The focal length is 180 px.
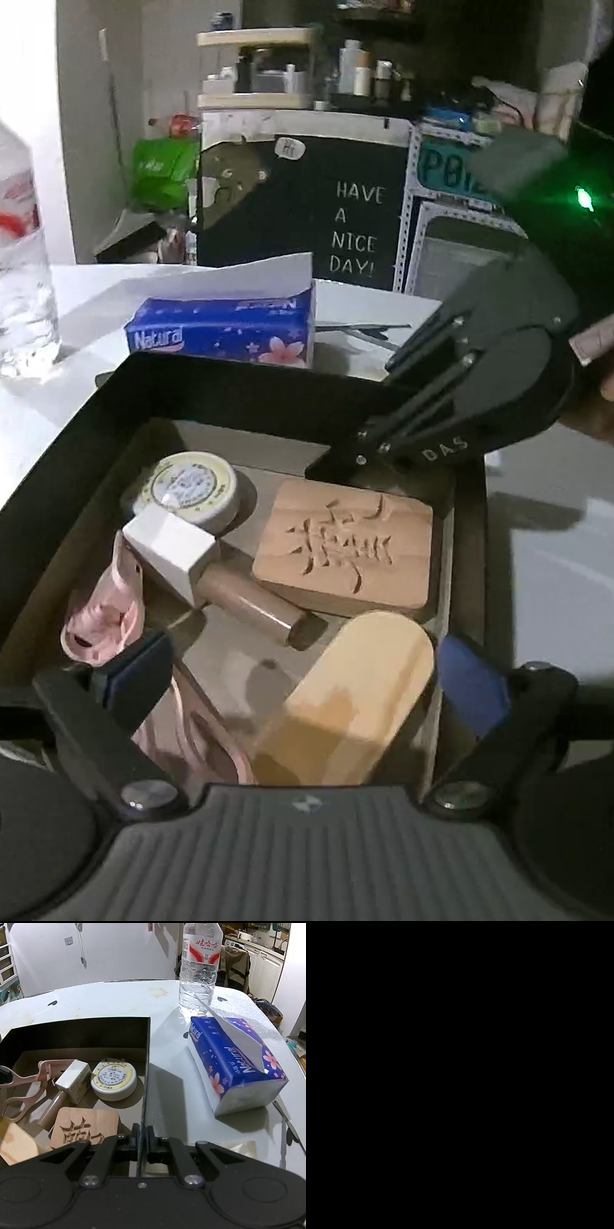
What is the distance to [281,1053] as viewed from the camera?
0.833ft

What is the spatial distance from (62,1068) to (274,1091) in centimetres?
24.1

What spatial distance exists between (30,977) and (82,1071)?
1269 millimetres

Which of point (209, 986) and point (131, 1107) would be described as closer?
point (131, 1107)

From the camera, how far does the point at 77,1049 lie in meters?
0.210

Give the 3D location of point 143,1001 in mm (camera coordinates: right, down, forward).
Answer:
(-18, -157, 345)

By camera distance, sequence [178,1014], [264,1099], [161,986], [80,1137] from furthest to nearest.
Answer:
[161,986], [178,1014], [264,1099], [80,1137]

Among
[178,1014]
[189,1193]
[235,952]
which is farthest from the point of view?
[235,952]

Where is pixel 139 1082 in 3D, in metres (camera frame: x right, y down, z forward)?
(-0.015, 0.008, 0.204)

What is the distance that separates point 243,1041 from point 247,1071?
0.093ft

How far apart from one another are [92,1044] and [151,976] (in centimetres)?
97.6

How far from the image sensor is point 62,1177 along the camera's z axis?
0.162ft

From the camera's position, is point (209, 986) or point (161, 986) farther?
point (161, 986)

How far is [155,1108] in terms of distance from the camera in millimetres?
185

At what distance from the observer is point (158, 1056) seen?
0.236 metres

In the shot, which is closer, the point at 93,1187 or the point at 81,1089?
the point at 93,1187

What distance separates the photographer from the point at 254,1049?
4.93 inches

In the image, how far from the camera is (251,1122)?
0.173 metres

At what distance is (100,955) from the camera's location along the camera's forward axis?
0.854 metres

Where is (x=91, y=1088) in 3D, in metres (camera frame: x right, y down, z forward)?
(-0.072, 0.014, 0.197)

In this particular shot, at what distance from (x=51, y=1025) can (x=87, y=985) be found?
1.028 ft

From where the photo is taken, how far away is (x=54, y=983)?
0.950 metres

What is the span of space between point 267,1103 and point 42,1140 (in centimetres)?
26.1
